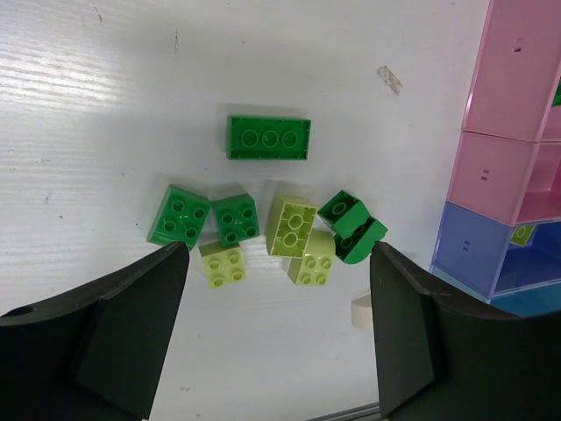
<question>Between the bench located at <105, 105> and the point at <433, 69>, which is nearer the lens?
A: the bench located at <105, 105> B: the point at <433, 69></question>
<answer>A</answer>
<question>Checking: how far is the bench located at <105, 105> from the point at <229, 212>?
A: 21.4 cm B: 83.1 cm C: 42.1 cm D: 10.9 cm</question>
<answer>D</answer>
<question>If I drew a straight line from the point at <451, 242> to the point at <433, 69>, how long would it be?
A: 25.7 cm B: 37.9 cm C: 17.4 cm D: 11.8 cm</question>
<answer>C</answer>
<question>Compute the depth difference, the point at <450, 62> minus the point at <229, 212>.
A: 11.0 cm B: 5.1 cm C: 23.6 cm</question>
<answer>B</answer>
